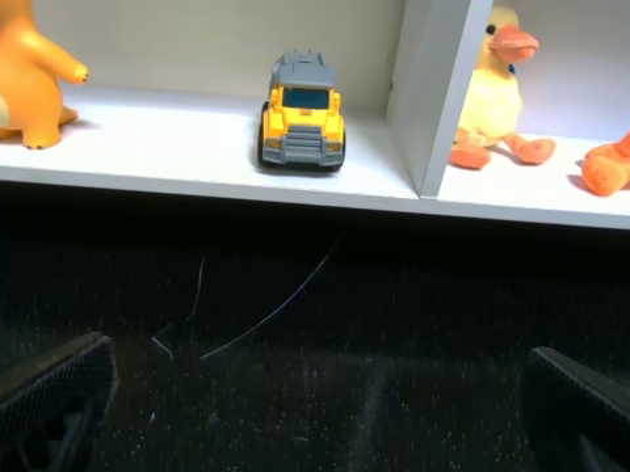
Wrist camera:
### To back away from the yellow duck, should the gripper move toward the right or left side of the image?
left

### Taking min over x of the image's centre point and the yellow duck, which would be picked, the object or the centre?
the centre

